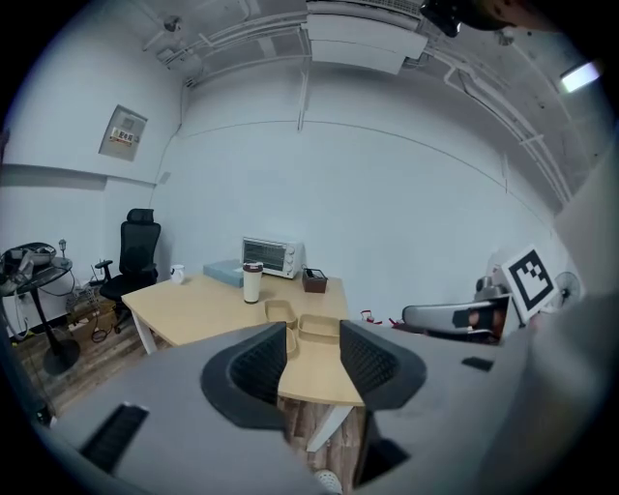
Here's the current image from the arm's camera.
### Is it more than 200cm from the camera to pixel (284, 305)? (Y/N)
N

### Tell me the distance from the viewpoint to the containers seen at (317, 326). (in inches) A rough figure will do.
approx. 22in

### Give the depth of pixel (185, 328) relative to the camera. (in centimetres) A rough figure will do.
approx. 37cm

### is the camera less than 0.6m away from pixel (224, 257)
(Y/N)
N

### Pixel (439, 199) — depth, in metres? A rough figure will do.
approx. 1.04m

